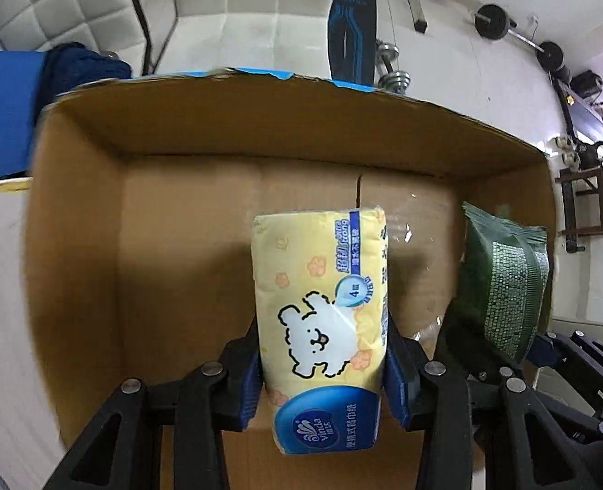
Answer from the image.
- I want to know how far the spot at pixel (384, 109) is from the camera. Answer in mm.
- about 134 millimetres
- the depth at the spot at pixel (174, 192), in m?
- about 0.198 metres
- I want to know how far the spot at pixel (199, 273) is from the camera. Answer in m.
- about 0.201 metres
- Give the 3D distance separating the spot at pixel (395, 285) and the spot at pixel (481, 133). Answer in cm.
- about 14.1 centimetres
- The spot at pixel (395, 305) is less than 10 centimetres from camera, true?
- no
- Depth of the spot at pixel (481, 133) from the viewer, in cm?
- about 13.9 centimetres
